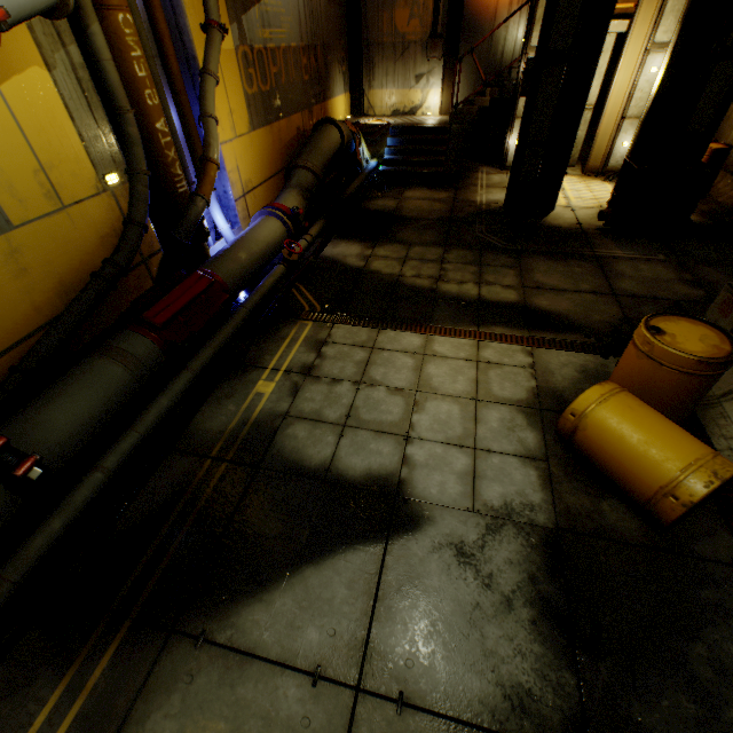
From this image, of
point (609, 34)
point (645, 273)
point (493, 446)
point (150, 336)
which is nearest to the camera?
point (493, 446)

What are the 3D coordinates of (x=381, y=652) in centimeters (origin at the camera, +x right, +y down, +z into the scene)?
(11, 212, 272)

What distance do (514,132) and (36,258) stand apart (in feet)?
42.0

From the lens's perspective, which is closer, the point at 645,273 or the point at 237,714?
the point at 237,714

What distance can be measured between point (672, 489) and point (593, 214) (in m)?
8.40

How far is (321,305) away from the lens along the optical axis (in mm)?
6344

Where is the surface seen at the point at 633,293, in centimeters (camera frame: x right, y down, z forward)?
(461, -125, 632)

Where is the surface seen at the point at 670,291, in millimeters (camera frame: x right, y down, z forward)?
(5263, -1298, 6344)

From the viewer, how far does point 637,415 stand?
10.9 ft

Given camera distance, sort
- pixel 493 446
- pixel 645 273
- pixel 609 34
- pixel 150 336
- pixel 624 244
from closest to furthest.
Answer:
1. pixel 493 446
2. pixel 150 336
3. pixel 645 273
4. pixel 624 244
5. pixel 609 34

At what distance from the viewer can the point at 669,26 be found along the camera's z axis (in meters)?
9.40

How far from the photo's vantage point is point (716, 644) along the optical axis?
2701 millimetres

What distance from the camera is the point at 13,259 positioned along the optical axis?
4.05 metres

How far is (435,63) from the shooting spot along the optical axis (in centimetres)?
1294

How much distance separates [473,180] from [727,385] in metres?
9.50

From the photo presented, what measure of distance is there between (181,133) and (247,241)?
238cm

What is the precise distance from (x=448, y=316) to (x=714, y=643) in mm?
4506

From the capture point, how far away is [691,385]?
3.45 m

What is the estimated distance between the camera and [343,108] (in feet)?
44.1

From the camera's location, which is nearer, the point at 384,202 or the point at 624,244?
the point at 624,244

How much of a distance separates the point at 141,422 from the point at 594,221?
10.1 m

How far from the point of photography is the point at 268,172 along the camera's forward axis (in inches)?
355
